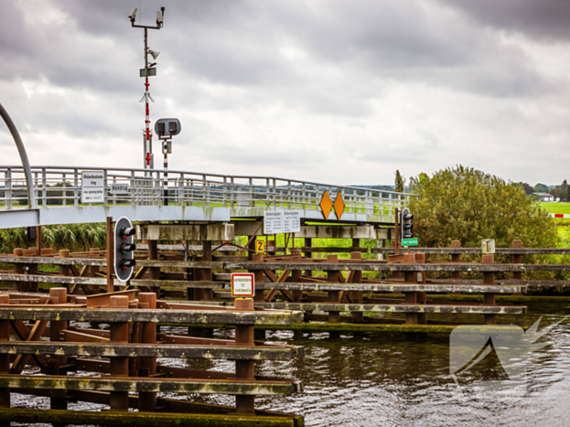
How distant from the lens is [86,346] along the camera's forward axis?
10.0m

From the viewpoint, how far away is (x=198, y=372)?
35.1 feet

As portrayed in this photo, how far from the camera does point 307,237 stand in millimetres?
29418

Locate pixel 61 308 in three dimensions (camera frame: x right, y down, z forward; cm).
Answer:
(-374, 159, 1037)

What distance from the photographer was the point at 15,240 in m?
34.3

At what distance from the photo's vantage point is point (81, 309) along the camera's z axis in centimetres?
1017

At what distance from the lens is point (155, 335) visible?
11.2 meters

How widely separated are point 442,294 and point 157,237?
1269 centimetres

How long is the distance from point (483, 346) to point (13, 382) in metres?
11.7

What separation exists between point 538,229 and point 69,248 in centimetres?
2483

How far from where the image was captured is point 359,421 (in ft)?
35.1

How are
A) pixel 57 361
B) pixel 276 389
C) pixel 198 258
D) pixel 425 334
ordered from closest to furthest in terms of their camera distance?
1. pixel 276 389
2. pixel 57 361
3. pixel 425 334
4. pixel 198 258

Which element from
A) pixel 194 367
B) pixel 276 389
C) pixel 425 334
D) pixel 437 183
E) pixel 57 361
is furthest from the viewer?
pixel 437 183

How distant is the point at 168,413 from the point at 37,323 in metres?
3.35

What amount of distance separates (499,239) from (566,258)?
12.8 ft

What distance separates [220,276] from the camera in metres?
21.0

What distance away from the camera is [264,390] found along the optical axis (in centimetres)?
928

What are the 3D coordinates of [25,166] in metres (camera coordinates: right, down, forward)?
(-5.35, -0.96, 12.74)

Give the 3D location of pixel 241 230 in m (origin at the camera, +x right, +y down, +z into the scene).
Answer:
(-1.58, 0.64, 22.94)

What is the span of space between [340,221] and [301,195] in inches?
104

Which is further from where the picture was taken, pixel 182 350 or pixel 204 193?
pixel 204 193

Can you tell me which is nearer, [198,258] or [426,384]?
[426,384]
